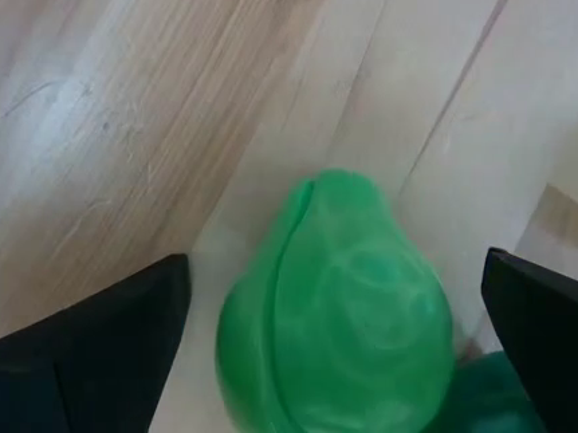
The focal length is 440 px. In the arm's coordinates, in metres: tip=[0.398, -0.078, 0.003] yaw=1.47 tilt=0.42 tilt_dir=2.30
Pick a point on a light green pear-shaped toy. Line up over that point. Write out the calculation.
Light green pear-shaped toy: at (331, 302)
Where the gripper would land: (332, 272)
Offset right in the picture ≈ -0.012 m
Offset up in the picture ≈ 0.003 m
Picture right, in the arm's axes = (cos(yaw), sin(yaw)) = (cos(1.47), sin(1.47)) = (0.101, 0.995)
Picture up, in the arm's axes = (-sin(yaw), cos(yaw)) = (-0.995, 0.101)
Move = offset right × picture right + offset up × picture up = -0.012 × (0.101, 0.995) + 0.003 × (-0.995, 0.101) = (-0.004, -0.012) m
Target = tip + move = (0.398, -0.078) + (-0.004, -0.012) = (0.394, -0.090) m
Distance to move = √((-0.004)² + (-0.012)²) = 0.013 m
Already lined up (within 0.02 m)? 0.013 < 0.02, so yes
